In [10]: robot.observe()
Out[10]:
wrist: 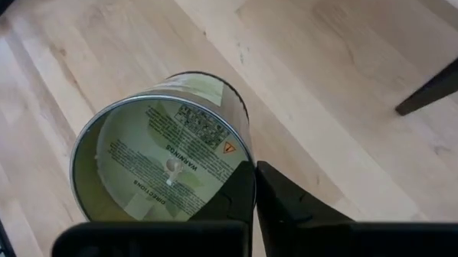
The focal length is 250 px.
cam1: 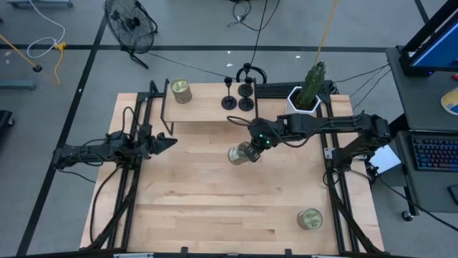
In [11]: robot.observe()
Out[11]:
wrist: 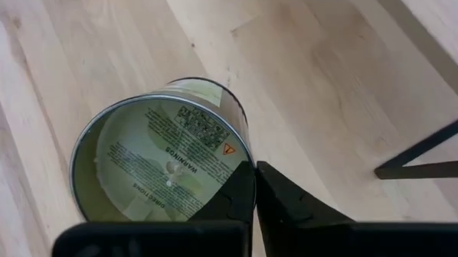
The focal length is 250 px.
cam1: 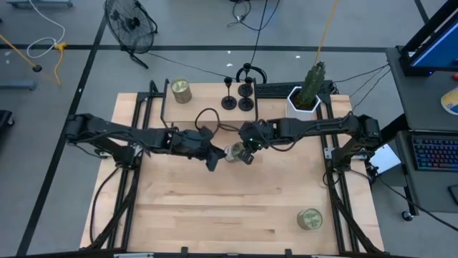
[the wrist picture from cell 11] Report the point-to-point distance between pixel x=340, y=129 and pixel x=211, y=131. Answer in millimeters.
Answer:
193 millimetres
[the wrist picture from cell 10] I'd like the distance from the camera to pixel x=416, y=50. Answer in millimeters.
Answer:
258 millimetres
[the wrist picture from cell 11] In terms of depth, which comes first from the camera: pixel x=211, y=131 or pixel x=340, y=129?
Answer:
Pixel x=211, y=131
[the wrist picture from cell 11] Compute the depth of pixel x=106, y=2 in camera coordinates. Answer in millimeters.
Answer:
313 millimetres
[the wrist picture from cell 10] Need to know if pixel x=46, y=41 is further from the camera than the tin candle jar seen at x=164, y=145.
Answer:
Yes
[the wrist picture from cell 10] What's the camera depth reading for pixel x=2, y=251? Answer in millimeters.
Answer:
366 millimetres
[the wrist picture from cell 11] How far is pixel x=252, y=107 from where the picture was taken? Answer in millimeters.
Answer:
272 millimetres
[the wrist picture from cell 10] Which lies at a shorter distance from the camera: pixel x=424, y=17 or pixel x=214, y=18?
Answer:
Pixel x=424, y=17
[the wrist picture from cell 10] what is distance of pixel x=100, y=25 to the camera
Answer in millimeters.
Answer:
371 millimetres
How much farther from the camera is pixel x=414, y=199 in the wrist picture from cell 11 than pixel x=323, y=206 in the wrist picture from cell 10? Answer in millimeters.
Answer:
178 millimetres
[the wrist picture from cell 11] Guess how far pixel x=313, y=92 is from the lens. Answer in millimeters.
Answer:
271 millimetres
